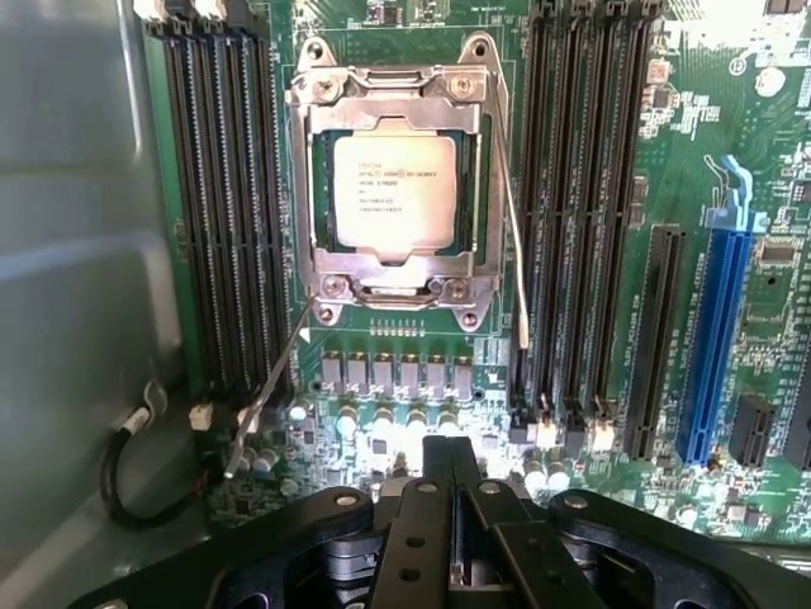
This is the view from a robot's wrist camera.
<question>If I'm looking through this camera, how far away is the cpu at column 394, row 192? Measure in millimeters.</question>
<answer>Around 172 millimeters.</answer>
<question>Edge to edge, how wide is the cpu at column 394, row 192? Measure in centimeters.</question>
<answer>Around 4.3 centimeters.</answer>
